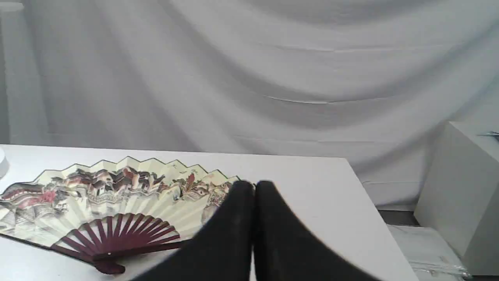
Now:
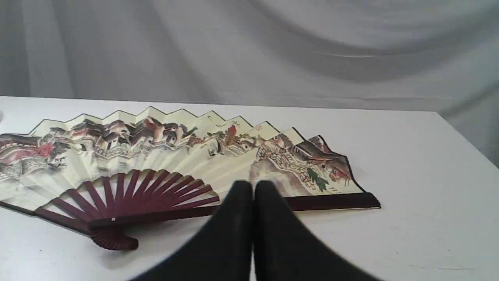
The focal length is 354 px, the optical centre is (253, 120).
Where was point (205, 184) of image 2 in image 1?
[170, 225]
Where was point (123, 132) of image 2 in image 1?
[108, 180]
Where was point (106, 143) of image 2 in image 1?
[95, 189]
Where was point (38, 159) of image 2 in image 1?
[46, 205]
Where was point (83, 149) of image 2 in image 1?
[79, 195]
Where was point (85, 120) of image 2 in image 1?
[78, 170]
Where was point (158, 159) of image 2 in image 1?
[136, 204]
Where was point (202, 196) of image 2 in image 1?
[168, 235]
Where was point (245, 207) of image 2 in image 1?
on the gripper
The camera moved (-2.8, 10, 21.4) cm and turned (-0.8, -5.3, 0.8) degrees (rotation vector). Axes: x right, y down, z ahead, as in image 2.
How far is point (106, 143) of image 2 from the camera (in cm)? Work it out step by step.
In image 1: (95, 189)
Lens distortion: small
With the camera's turn undone = (95, 189) rotated by (0.8, 5.3, -0.8) degrees = (134, 183)
Parallax in y = 183 − 143 = 40 px
Pixels from centre = 183 − 120 = 63 px
Depth = (focal length × move down − pixels from centre × move ahead) ÷ parallax = (354 × 10 − 63 × 21.4) ÷ 40 = (3540 − 1348.2) ÷ 40 = 2191.8 ÷ 40 = 54.8 cm
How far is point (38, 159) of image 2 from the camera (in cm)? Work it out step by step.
In image 1: (46, 205)
Lens distortion: small
With the camera's turn undone = (46, 205) rotated by (0.8, 5.3, -0.8) degrees = (89, 198)
Parallax in x = 89 − 38 = 51 px
Pixels from centre = 89 − 253 = -164 px
Depth = (focal length × move right − pixels from centre × move ahead) ÷ parallax = (354 × (-2.8) − (-164) × 21.4) ÷ 51 = (-991.2 − (-3509.6)) ÷ 51 = 2518.4 ÷ 51 = 49.4 cm
